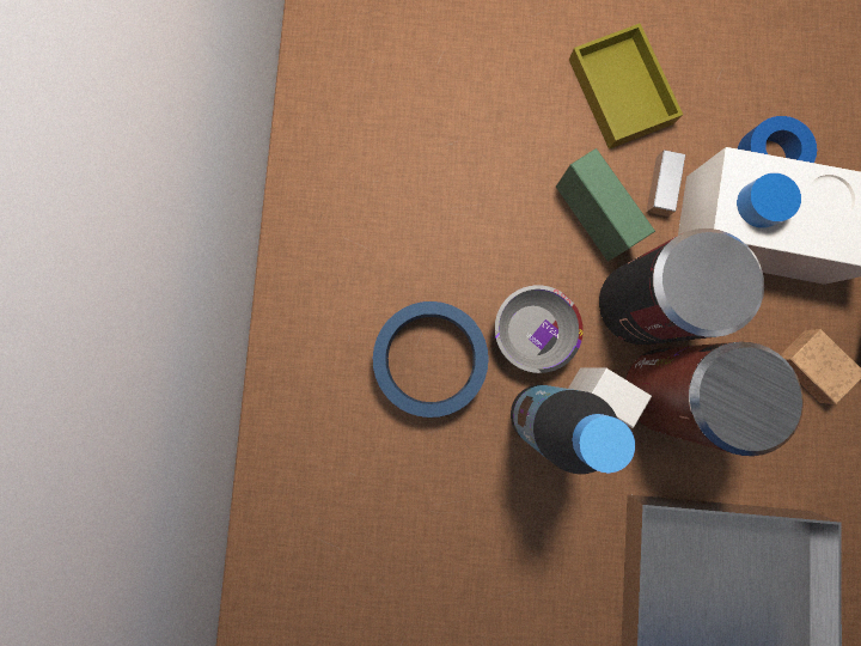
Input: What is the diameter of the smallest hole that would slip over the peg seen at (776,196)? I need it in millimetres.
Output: 38
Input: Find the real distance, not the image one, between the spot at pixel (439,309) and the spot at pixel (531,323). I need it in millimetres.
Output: 86
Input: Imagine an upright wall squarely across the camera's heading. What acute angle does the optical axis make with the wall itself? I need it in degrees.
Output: 6
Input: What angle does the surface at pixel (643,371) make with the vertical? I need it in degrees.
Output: 0
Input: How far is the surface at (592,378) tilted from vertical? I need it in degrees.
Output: 0
